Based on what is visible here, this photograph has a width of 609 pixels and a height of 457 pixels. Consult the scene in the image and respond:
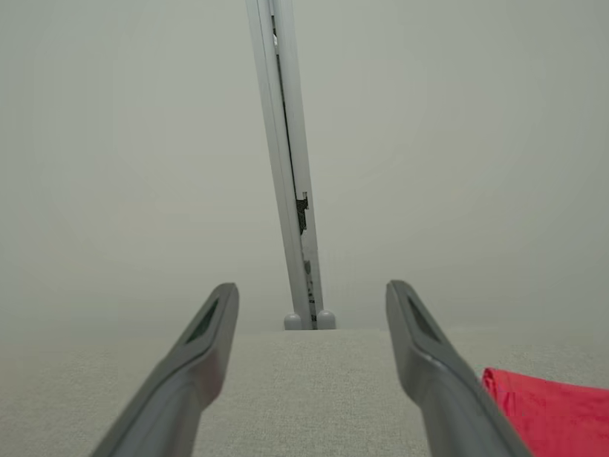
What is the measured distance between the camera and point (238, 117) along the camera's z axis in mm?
673

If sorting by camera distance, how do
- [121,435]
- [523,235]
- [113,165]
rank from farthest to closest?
[113,165]
[523,235]
[121,435]

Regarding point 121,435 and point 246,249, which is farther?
point 246,249

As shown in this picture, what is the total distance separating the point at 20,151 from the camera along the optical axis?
745 mm

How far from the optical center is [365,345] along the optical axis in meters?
0.428

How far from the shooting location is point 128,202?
2.447ft

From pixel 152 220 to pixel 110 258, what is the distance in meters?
0.141

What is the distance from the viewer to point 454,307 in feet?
2.380

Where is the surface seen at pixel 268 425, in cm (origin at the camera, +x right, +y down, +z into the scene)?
(-3.2, 17.4, 31.0)

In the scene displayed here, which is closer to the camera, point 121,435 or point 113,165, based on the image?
point 121,435

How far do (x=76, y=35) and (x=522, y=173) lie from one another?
81.5cm

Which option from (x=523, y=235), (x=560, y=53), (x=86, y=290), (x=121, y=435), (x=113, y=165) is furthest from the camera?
(x=86, y=290)

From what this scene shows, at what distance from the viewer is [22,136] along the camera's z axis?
73.5 centimetres

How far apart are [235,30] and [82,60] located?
0.287m

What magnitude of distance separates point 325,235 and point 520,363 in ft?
1.384

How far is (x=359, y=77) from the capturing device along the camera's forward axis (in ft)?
2.084

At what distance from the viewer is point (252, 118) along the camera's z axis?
0.671m

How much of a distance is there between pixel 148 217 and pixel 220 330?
28.57 inches

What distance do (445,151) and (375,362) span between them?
0.413 metres

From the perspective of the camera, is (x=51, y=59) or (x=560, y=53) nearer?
(x=560, y=53)

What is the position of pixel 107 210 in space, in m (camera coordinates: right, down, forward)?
(-0.403, -0.036, 0.756)

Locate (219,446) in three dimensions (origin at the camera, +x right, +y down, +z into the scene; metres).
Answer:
(-0.072, 0.183, 0.293)

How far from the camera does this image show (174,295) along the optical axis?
0.793 meters
